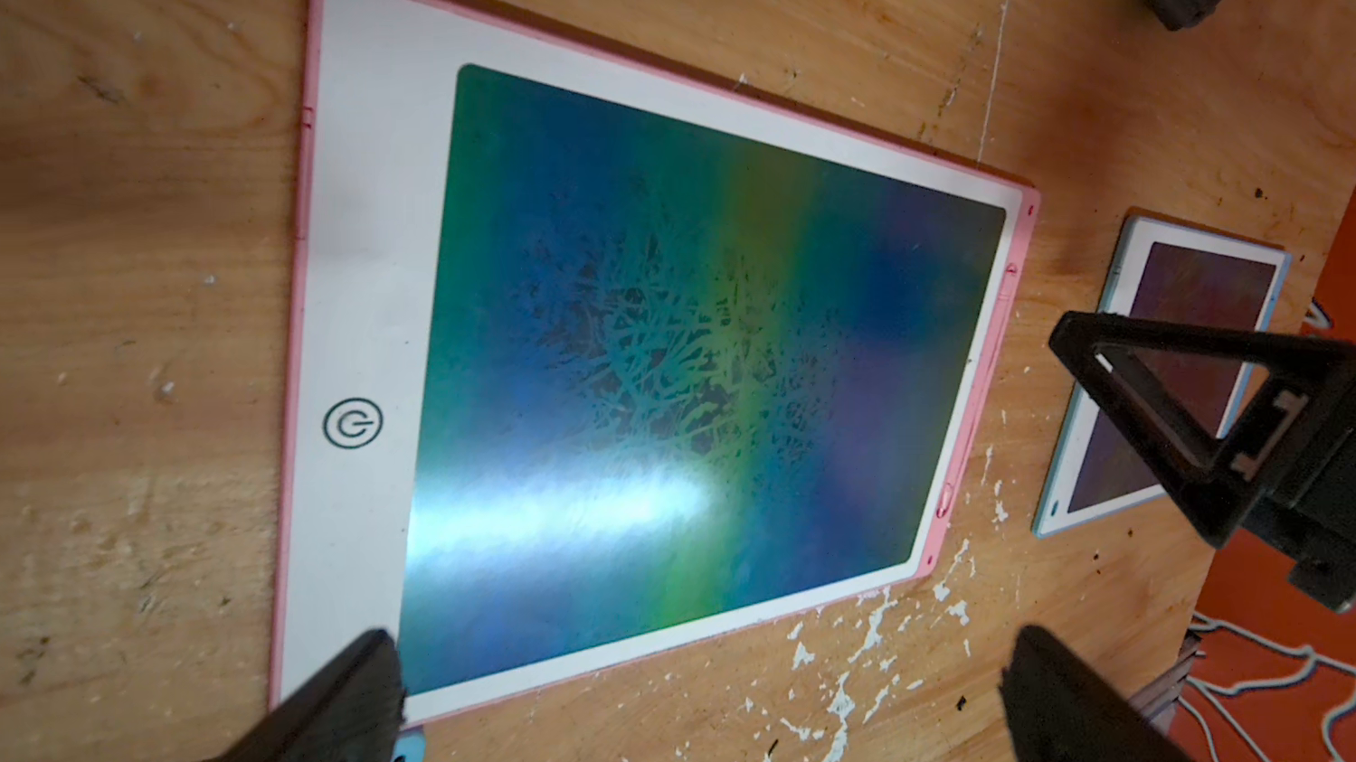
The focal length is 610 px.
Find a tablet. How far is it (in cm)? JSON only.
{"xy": [654, 307], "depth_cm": 19.0}
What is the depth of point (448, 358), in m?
0.160
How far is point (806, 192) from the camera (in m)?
0.209
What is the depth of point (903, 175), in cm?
23.2
